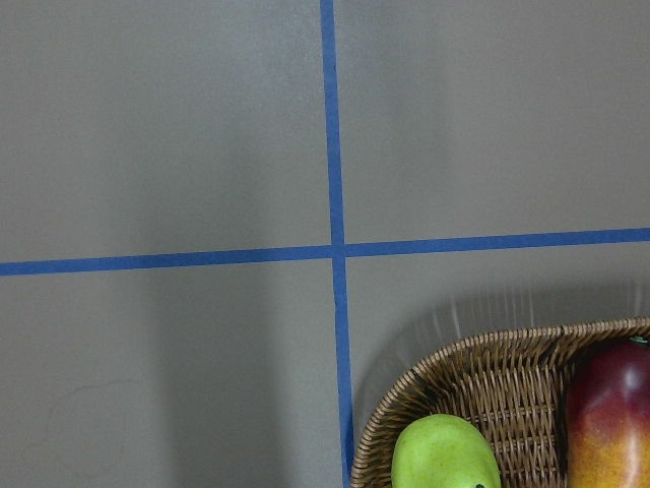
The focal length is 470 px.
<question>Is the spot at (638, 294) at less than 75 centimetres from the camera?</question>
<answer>Yes.</answer>
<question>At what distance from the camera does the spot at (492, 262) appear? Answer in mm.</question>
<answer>About 354 millimetres.</answer>
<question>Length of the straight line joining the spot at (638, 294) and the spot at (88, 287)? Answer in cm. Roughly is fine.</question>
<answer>About 42 centimetres.</answer>
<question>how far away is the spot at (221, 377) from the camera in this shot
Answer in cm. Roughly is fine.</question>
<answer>About 36 centimetres.</answer>
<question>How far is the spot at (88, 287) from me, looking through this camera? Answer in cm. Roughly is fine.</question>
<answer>About 36 centimetres.</answer>
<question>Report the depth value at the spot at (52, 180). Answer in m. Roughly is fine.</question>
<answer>About 0.36 metres.</answer>
